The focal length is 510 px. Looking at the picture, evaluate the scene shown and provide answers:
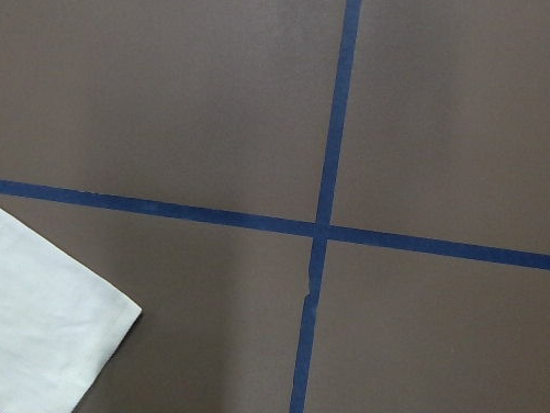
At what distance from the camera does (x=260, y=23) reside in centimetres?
35.0

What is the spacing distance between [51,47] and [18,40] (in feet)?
0.082

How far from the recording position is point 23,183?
35.6cm

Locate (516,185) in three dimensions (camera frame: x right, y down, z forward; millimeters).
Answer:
(162, -14, 346)

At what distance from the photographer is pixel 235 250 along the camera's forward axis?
0.352m

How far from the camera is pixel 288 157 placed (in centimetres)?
35.0

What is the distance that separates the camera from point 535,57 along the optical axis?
0.345 metres

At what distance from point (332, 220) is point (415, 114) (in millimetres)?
91

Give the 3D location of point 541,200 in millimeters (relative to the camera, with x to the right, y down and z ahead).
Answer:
(179, -4, 346)

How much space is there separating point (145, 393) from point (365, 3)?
310 mm

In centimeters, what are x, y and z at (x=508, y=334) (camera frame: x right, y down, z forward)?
(15.8, 8.6, 34.8)

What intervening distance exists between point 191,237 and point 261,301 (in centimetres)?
6.6

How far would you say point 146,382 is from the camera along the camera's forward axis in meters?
0.355

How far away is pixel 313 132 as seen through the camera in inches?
13.76

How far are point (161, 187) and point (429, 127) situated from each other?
0.189 m

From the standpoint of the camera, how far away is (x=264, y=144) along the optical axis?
35.1 cm

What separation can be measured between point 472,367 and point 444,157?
0.470ft

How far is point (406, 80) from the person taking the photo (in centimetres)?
34.7
